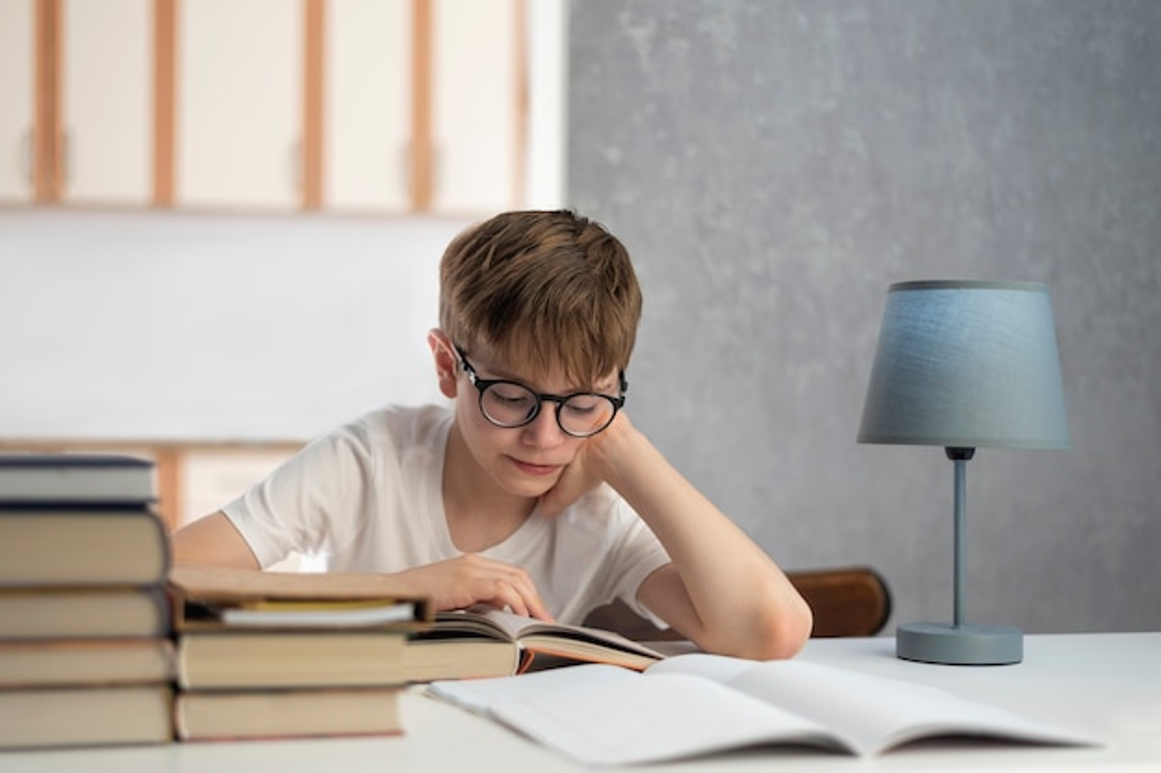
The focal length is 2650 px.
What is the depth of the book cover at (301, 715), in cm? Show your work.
Endpoints: (173, 718), (399, 710)
True size ≈ 14.1 cm
Size in pixels = √((399 − 173)² + (718 − 710)²) = 226 px
Depth = focal length × true size ÷ size in pixels = 2650 × 14.1 ÷ 226 = 165.3 cm
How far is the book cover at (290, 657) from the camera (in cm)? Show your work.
Endpoints: (175, 660), (404, 660)
True size ≈ 14.2 cm
Size in pixels = 404 − 175 = 229 px
Depth = focal length × true size ÷ size in pixels = 2650 × 14.2 ÷ 229 = 164.3 cm
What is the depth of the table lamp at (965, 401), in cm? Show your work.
Endpoints: (963, 279), (963, 664)
True size ≈ 32.2 cm
Size in pixels = 664 − 279 = 385 px
Depth = focal length × true size ÷ size in pixels = 2650 × 32.2 ÷ 385 = 221.6 cm
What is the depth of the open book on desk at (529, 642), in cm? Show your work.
Endpoints: (405, 669), (665, 656)
True size ≈ 18.8 cm
Size in pixels = √((665 − 405)² + (669 − 656)²) = 260 px
Depth = focal length × true size ÷ size in pixels = 2650 × 18.8 ÷ 260 = 191.6 cm
